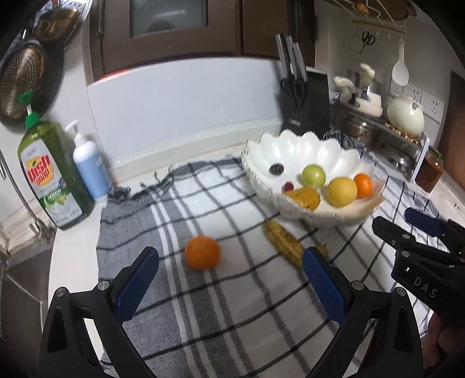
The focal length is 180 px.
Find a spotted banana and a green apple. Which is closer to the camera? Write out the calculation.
Spotted banana: at (283, 243), depth: about 22.3 cm
Green apple: at (313, 177), depth: about 30.6 cm
Depths: 22.3 < 30.6
Closer: spotted banana
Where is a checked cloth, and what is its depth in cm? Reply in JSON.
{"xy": [232, 305], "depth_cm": 18.3}
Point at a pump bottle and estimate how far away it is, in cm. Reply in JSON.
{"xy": [88, 165], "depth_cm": 26.6}
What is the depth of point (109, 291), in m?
0.06
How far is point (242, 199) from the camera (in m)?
0.32
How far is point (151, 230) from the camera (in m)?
0.27
